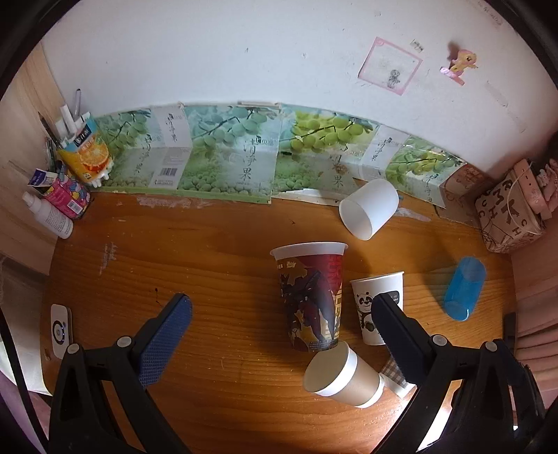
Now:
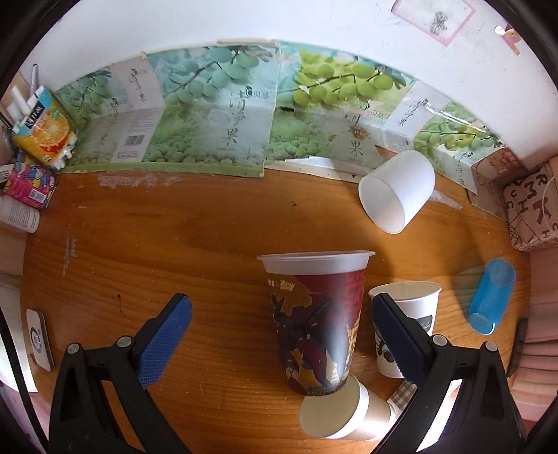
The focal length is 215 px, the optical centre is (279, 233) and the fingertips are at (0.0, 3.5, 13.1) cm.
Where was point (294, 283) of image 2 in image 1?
[295, 261]
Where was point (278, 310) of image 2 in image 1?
[285, 284]
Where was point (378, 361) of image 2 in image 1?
[362, 334]
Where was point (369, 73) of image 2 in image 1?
[345, 124]
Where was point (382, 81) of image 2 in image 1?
[355, 129]
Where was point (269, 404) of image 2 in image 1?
[278, 376]
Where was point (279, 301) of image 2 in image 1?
[286, 277]
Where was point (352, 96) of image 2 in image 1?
[334, 141]
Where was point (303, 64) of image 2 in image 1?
[297, 120]
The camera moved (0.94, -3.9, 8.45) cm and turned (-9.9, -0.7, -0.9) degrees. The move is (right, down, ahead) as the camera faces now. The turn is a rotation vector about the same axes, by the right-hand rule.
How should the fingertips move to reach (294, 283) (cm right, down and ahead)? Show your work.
Match in image 1: (295, 261)
Lens distortion: small
Without the rotation = (295, 261) rotated by (9.9, 0.7, 0.9) degrees = (297, 224)
Disparity in y = 224 - 283 = -59 px
Pixels from centre = 224 - 233 = -9 px
Depth = (focal length * move down - pixels from centre * move ahead) / disparity = (215 * (-3.9) - (-9) * 8.45) / (-59) = (-838.5 - (-76.05)) / (-59) = -762.45 / (-59) = 12.9 cm
Right of the camera = (x - centre x) * depth / focal length = (294 - 279) * 12.9 / 215 = 0.9 cm
Down from the camera = (y - centre y) * depth / focal length = (283 - 233) * 12.9 / 215 = 3.0 cm
From the fingertips = (right, down, depth) - fingertips = (0.9, 3.0, 12.9) - (0.0, 3.5, 13.1) = (0.9, -0.5, -0.2) cm
Between the fingers? yes
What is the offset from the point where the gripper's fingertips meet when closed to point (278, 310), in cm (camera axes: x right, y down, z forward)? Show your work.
Match in image 1: (285, 284)
Lens distortion: small
Without the rotation = (285, 284) rotated by (9.9, 0.7, 0.9) degrees = (287, 246)
Disparity in y = 246 - 310 = -64 px
Pixels from centre = 246 - 233 = 13 px
Depth = (focal length * move down - pixels from centre * move ahead) / disparity = (215 * (-3.9) - 13 * 8.45) / (-64) = (-838.5 - 109.85) / (-64) = -948.35 / (-64) = 14.8 cm
Right of the camera: about -0.1 cm
Down from the camera: about 5.6 cm
From the fingertips = (right, down, depth) - fingertips = (-0.1, 5.6, 14.8) - (0.0, 3.5, 13.1) = (-0.1, 2.1, 1.7) cm
Between the fingers? no
